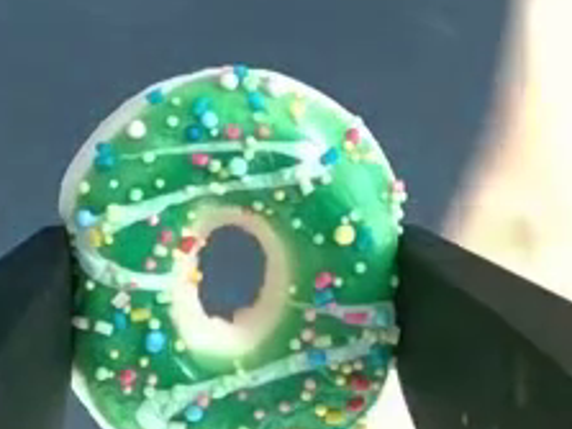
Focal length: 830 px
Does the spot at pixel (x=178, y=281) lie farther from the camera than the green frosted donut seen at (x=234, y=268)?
No.
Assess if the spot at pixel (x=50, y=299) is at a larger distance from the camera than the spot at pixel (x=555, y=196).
No.
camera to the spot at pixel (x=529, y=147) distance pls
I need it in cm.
28.4 centimetres.
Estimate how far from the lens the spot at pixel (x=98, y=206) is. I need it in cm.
9.6 centimetres.
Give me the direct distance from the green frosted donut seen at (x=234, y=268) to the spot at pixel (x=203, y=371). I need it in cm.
16.8 centimetres.
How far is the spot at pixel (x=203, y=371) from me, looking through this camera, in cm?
10.0 centimetres.
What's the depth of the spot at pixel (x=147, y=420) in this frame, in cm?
10.0 centimetres.
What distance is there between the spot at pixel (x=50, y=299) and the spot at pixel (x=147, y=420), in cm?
2.2 centimetres.
